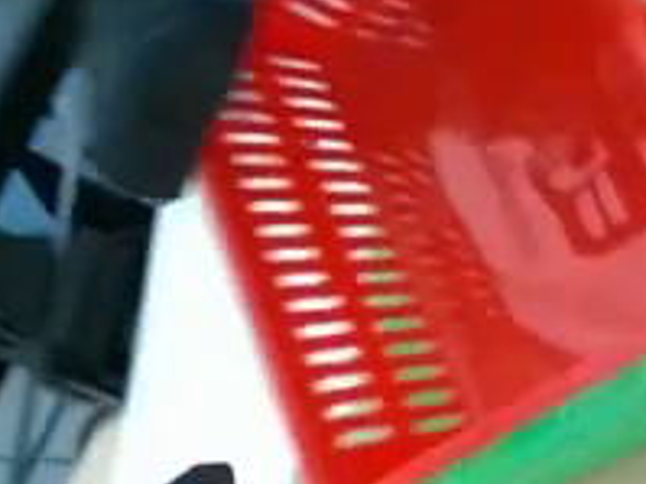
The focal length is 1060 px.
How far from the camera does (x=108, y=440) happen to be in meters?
0.797

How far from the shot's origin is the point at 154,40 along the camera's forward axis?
0.629 ft

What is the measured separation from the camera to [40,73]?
34.94 inches

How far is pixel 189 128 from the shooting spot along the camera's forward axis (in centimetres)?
20.8
